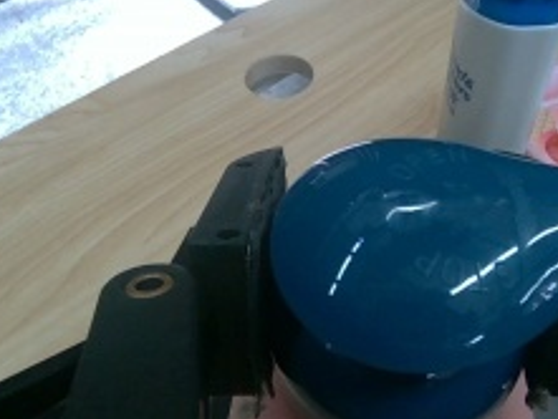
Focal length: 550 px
Pixel 21,39 is at a depth of 1541 millimetres.
Between the dark blue teardrop-shaped cap at 458,241 and pixel 54,31, the one closer to the camera is the dark blue teardrop-shaped cap at 458,241.
Pixel 253,304 appears at a camera distance of 80 millimetres.
Taking depth into account, the dark blue teardrop-shaped cap at 458,241 and pixel 382,238 are 10 millimetres apart.
Looking through the camera, pixel 253,208 is about 86 millimetres away.
Taking depth into account, pixel 31,387 and pixel 253,208 are 37 millimetres apart.
In this image, the depth of pixel 31,387 is roughly 71 millimetres.
